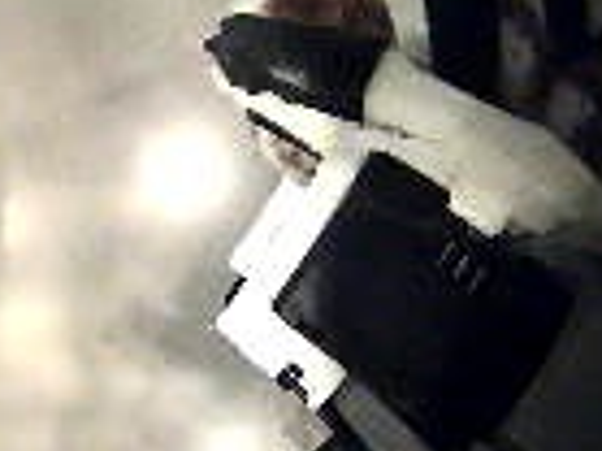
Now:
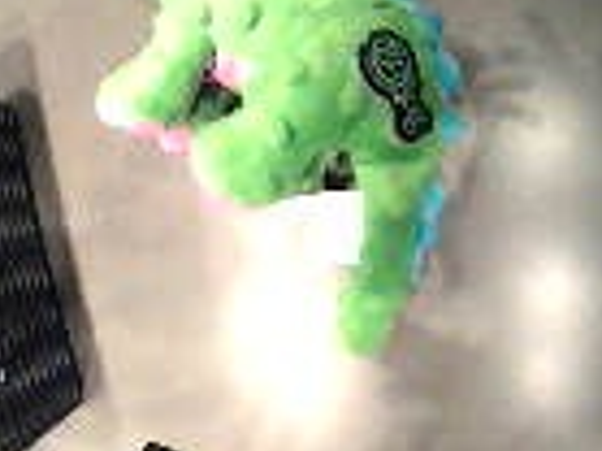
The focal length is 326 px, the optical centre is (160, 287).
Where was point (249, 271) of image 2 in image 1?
out of view
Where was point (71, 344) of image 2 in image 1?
out of view
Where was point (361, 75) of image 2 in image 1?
out of view
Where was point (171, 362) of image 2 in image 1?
out of view
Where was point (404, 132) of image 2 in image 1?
out of view
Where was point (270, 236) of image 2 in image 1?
out of view
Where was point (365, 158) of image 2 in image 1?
out of view
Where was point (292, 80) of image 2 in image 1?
out of view
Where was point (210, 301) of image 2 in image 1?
out of view
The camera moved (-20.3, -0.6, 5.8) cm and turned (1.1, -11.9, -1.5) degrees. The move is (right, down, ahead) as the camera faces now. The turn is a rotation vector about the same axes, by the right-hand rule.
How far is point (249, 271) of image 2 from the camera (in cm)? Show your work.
Same point in image 1: out of view, so can't triangulate
Depth ≈ 19.0 cm
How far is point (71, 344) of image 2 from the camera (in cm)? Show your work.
Same point in image 1: out of view, so can't triangulate
Depth ≈ 30.0 cm
